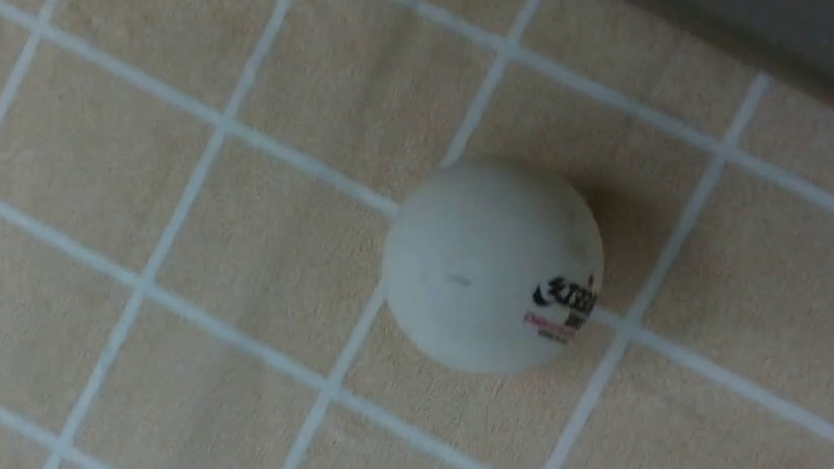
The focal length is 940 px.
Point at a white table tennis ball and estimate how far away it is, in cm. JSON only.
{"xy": [492, 245], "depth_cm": 15.8}
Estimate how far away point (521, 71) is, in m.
0.197
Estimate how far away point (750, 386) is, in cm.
18.7
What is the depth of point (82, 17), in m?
0.213
